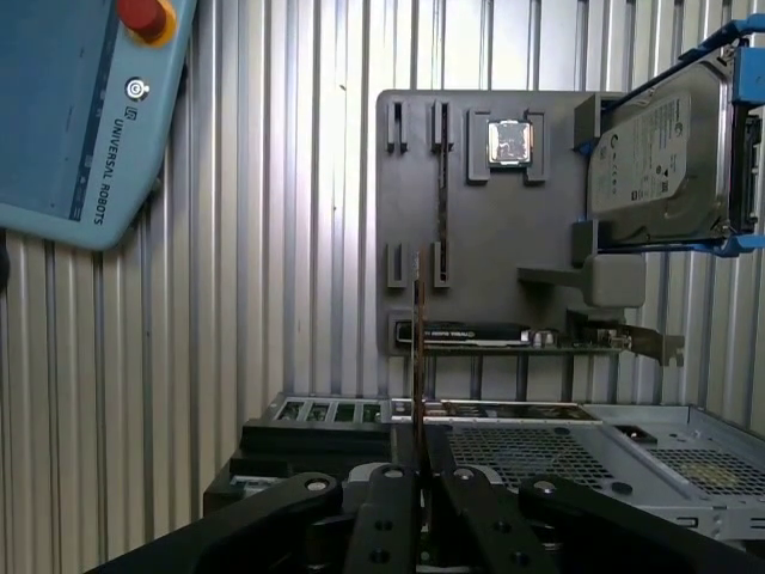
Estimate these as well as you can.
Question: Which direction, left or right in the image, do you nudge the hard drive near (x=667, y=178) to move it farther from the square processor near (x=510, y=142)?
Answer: right

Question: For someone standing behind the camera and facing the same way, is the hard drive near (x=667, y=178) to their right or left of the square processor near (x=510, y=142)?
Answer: right

